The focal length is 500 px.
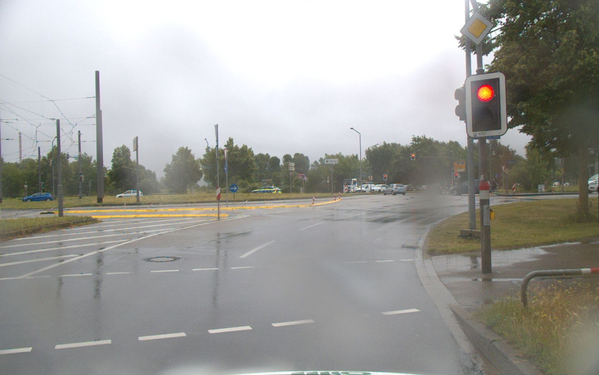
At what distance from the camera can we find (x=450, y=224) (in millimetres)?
15855

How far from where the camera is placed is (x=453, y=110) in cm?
878

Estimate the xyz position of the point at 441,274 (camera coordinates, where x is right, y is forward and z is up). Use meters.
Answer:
(2.32, 8.48, -1.45)

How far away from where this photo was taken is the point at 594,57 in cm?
1398

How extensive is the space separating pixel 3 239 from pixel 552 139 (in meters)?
23.6

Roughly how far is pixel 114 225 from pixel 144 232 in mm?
2719

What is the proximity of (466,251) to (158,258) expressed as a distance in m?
6.48

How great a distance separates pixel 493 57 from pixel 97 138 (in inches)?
1221

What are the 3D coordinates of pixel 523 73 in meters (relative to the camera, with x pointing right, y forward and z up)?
(6.74, 15.50, 3.24)

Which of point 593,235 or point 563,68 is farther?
point 563,68

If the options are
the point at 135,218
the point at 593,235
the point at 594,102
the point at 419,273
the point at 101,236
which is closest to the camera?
the point at 419,273

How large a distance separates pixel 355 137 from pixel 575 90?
30825mm

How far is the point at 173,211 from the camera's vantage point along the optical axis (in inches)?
1000

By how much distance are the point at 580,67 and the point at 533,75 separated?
7.26 feet

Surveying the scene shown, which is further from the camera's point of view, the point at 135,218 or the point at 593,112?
the point at 135,218

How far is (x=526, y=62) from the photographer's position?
16086 mm

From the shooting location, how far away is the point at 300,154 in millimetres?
45746

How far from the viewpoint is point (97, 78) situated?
34371mm

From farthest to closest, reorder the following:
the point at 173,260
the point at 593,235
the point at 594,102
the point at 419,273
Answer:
the point at 594,102 → the point at 593,235 → the point at 173,260 → the point at 419,273

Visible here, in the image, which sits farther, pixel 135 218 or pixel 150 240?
pixel 135 218

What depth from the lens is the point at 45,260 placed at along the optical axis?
9901mm

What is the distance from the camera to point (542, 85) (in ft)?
51.5

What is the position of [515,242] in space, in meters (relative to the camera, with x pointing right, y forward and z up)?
(4.89, 11.68, -1.28)
